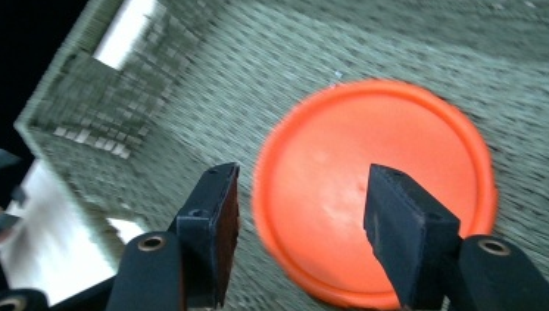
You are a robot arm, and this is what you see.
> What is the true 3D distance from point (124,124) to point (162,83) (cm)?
Approximately 6.1 cm.
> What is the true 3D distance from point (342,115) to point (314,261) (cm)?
Approximately 10.4 cm.
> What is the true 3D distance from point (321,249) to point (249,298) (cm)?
Approximately 6.1 cm.
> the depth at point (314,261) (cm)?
I'd estimate 20.9 cm.
